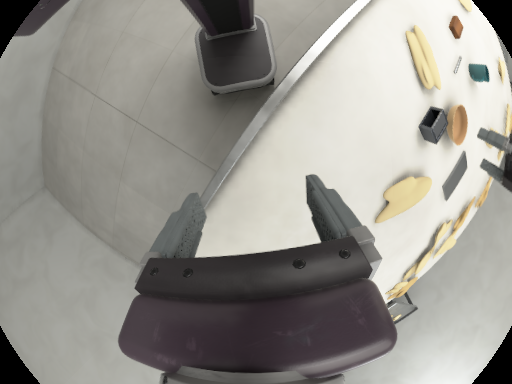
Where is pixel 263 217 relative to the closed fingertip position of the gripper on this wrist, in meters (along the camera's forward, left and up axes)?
(0.316, -0.023, -0.065)

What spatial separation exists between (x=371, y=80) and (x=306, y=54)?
179mm

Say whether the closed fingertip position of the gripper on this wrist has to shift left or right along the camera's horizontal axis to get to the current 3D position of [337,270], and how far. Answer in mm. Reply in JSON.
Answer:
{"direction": "right", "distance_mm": 31}

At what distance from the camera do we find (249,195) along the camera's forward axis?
437mm

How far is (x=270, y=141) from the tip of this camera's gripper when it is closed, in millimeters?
250

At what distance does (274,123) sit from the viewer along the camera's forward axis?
35.3 cm

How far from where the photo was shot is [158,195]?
1352 mm

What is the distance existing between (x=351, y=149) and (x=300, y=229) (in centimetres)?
26.6

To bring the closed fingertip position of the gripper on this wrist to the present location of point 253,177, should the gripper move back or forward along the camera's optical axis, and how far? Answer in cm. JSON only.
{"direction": "forward", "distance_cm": 26.0}

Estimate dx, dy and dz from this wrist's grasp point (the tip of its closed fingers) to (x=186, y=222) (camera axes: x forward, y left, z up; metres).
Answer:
(-0.040, 0.046, -0.017)

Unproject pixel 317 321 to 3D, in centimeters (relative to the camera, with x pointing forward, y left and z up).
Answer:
(3.7, -1.7, -3.6)

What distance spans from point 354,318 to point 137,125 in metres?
1.495

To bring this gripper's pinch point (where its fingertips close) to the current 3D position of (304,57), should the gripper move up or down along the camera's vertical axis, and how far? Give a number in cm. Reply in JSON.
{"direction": "up", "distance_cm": 27.0}

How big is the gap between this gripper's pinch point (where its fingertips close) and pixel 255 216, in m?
0.320

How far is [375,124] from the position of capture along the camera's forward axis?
343 mm

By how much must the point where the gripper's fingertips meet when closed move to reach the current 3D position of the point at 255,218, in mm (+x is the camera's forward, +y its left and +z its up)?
(318, -1, -67)

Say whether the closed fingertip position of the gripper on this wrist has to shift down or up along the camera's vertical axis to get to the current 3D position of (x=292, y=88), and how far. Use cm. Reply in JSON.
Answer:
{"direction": "up", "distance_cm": 22.4}

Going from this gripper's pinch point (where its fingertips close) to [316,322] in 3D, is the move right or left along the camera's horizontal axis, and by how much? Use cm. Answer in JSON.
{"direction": "right", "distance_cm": 1.9}

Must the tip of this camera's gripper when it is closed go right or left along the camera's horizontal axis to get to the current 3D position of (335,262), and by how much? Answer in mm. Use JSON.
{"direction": "right", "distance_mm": 31}

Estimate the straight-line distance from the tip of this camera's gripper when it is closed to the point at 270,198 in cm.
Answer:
29.1
